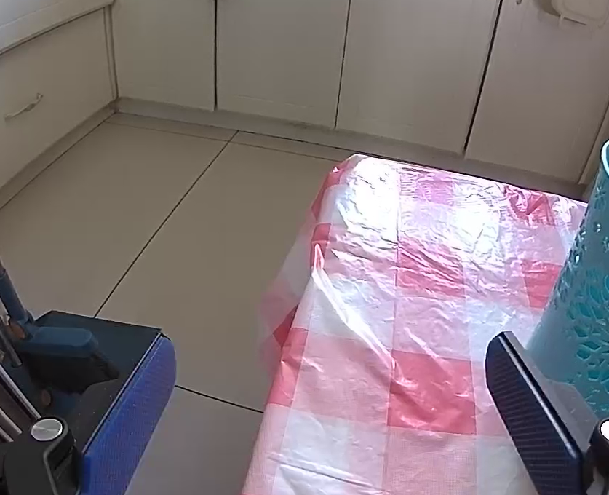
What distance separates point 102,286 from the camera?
0.87m

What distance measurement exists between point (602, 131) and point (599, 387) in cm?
111.6

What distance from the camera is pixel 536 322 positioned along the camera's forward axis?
305 mm

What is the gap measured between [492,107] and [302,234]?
87.8cm

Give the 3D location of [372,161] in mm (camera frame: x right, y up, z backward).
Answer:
(69, 87, -444)

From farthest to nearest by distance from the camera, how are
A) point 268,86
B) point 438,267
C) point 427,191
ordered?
point 268,86, point 427,191, point 438,267

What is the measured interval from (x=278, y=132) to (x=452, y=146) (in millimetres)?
512

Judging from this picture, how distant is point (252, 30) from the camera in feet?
3.62

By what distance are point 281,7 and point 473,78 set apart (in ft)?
1.74

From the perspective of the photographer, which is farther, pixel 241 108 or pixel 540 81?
pixel 241 108

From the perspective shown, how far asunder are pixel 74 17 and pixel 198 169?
0.57 meters

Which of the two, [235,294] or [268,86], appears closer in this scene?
[235,294]

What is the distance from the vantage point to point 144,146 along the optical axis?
1.26 m

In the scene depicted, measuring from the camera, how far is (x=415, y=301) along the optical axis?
314 millimetres

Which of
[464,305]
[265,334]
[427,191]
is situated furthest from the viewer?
[265,334]

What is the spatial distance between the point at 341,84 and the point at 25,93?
84.8 centimetres

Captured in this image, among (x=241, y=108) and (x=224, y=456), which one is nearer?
(x=224, y=456)

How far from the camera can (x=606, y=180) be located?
170 millimetres

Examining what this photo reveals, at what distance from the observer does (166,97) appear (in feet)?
4.30

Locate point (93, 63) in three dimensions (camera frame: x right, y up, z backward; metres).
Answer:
(-0.647, 0.542, -1.169)

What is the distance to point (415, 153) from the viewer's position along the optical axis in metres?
1.23

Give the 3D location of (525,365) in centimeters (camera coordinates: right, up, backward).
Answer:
(5.1, -2.8, -9.3)

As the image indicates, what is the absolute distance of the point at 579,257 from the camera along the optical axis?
0.20 m
